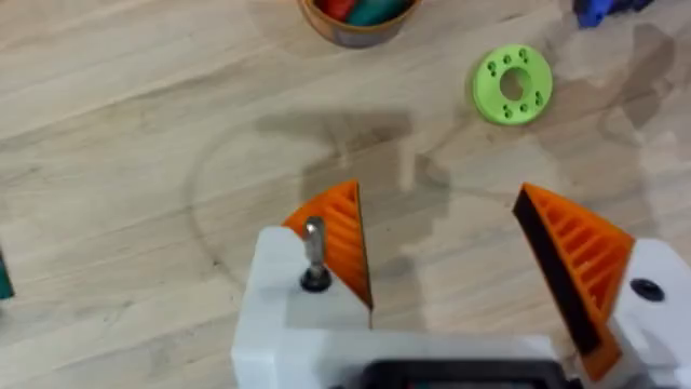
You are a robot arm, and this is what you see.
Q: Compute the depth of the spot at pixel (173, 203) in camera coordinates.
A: about 0.455 metres
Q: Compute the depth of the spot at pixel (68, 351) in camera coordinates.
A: about 0.481 metres
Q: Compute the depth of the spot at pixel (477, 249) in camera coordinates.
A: about 0.499 metres
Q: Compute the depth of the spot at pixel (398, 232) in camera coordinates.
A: about 0.488 metres
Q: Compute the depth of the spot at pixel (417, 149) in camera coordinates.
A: about 0.468 metres
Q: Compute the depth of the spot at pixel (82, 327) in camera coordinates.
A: about 0.476 metres
